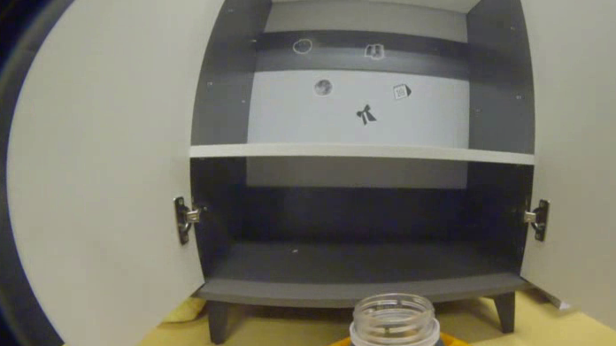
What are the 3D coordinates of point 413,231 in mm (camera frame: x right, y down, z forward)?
(228, 146, 574)

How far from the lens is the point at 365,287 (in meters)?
0.362

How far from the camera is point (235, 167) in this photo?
0.551 meters

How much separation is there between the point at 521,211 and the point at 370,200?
1.019ft

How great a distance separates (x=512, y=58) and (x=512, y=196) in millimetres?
285

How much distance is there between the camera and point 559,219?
242mm

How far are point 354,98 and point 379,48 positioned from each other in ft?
0.508

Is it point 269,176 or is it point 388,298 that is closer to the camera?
point 388,298

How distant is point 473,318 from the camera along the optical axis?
392mm

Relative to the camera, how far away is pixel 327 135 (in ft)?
2.052

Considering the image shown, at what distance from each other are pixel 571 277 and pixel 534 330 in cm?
22.5

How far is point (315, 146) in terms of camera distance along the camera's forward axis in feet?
1.070

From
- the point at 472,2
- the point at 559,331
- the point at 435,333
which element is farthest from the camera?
the point at 472,2

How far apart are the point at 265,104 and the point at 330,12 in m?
0.302

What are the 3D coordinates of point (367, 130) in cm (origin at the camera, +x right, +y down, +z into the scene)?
(12.9, -10.8, 61.3)

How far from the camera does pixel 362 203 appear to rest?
22.95 inches

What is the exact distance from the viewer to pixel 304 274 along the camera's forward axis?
413mm

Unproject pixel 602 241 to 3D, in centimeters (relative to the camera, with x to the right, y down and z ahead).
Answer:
(29.5, 7.7, 16.3)

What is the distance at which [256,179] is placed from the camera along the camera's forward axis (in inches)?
23.79

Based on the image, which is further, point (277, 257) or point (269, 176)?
point (269, 176)

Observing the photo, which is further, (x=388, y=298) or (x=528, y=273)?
(x=528, y=273)

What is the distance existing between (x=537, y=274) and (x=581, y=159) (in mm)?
197

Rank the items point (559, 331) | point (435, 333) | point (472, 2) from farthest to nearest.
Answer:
point (472, 2)
point (559, 331)
point (435, 333)
